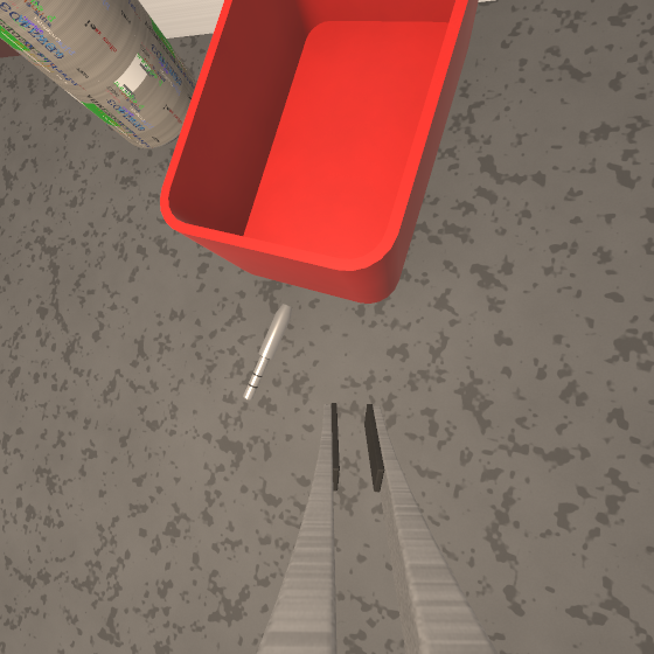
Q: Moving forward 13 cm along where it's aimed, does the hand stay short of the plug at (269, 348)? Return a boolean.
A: False
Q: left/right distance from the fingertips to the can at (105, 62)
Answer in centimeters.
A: Left: 13.9 cm
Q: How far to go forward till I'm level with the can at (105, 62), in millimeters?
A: 136 mm
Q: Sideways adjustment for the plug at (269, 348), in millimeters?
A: Left: 47 mm
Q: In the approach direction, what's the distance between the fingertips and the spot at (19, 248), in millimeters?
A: 174 mm
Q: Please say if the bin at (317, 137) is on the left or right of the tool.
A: Left
